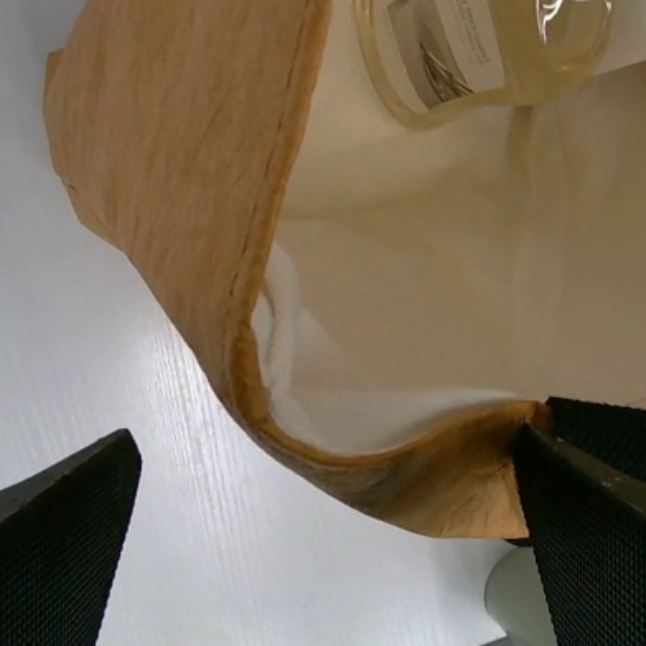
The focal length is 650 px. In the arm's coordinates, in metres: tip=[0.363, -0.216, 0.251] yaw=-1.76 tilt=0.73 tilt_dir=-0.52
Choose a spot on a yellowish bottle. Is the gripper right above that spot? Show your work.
Yellowish bottle: pixel (475, 35)
Where the gripper would land: (201, 321)
Offset right in the image ≈ 0.103 m
Offset up in the image ≈ 0.129 m
Image right, in the arm's axes = (cos(yaw), sin(yaw)) = (cos(-1.76), sin(-1.76)) = (-0.188, -0.982)
Image up, in the arm's axes = (-sin(yaw), cos(yaw)) = (0.982, -0.188)
Move = offset right · image right + offset up · image up = 0.103 · (-0.188, -0.982) + 0.129 · (0.982, -0.188) = (0.107, -0.125) m
Target = tip + move = (0.363, -0.216) + (0.107, -0.125) = (0.470, -0.341) m
Length of the move = √(0.107² + (-0.125)²) = 0.165 m
Lined up (within 0.02 m)? 0.165 ≥ 0.02, so no
